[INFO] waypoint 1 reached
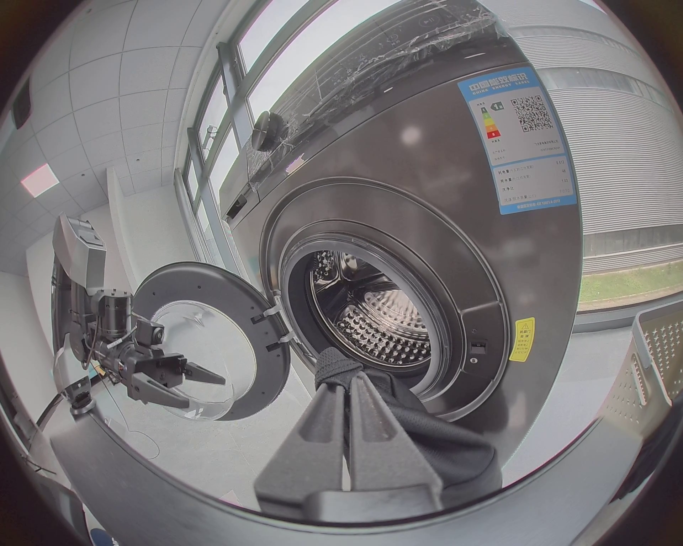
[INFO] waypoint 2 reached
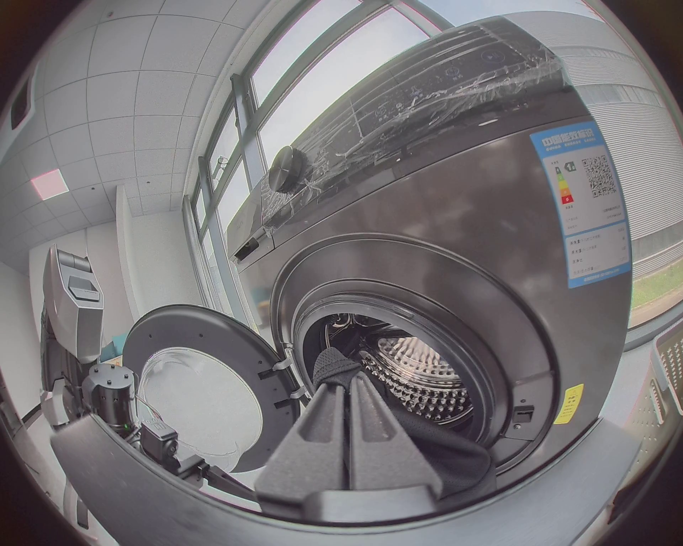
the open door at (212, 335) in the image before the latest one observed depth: 35.4cm
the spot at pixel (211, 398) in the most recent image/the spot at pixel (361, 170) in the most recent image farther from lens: the spot at pixel (211, 398) in the most recent image
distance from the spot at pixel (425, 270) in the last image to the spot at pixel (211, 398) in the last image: 43.8cm
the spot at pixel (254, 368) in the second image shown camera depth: 31.8cm
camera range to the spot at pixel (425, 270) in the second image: 15.0cm
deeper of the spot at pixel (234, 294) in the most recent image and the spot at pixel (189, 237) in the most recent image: the spot at pixel (189, 237) in the most recent image
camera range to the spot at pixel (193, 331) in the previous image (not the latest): 33.7cm
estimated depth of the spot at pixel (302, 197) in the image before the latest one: 23.6cm
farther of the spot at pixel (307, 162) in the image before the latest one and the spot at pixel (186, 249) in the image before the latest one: the spot at pixel (186, 249) in the image before the latest one
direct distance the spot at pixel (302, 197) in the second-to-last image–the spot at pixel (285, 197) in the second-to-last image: 3.4cm
